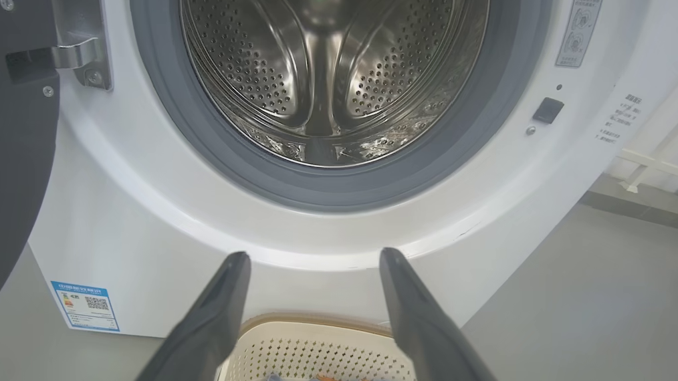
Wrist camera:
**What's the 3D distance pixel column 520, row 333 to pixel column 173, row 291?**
The distance is about 683 millimeters.

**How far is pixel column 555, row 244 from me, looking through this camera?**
Roughly 1016 millimeters from the viewpoint.

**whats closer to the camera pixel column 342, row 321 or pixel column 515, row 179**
Pretty sure it's pixel column 515, row 179.

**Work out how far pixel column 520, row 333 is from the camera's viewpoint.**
Roughly 700 millimeters.

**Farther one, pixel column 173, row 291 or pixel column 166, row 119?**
Pixel column 173, row 291 is the farther one.

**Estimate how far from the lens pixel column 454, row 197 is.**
Roughly 370 millimeters.

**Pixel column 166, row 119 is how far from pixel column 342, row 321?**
Looks like 342 millimeters.

